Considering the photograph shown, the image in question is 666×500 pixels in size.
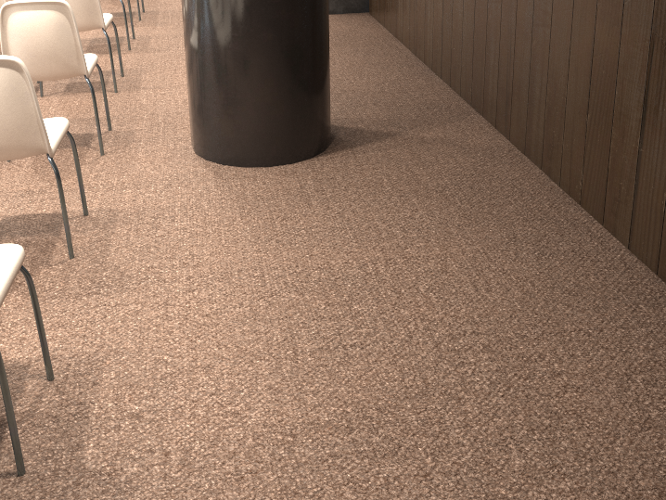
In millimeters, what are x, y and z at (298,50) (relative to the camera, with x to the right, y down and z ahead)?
(-175, -1007, 4045)

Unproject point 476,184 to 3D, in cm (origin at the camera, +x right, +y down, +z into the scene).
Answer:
(71, -32, 405)

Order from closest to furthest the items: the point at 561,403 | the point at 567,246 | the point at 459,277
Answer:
1. the point at 561,403
2. the point at 459,277
3. the point at 567,246

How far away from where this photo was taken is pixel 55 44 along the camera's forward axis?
4.07 m

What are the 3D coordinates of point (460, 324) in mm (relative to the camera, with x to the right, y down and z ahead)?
(446, 252, 2976)

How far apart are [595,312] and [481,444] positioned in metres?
0.85

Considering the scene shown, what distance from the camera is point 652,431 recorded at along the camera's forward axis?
98.3 inches

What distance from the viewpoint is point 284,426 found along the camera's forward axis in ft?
8.25

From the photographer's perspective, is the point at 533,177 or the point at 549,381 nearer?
the point at 549,381

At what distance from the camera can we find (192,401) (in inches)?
103

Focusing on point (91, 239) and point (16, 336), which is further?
point (91, 239)

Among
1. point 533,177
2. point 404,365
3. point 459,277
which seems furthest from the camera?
point 533,177

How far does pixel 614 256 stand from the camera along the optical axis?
3.40m

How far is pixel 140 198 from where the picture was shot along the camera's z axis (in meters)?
3.94

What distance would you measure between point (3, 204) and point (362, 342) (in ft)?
6.67

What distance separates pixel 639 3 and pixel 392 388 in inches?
68.2

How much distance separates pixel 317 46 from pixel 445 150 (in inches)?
36.0

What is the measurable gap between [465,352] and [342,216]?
1098 mm

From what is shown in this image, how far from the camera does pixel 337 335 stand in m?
2.92

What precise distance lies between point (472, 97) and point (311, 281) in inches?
91.8

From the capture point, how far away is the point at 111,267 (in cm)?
334

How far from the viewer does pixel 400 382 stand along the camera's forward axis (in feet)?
8.83
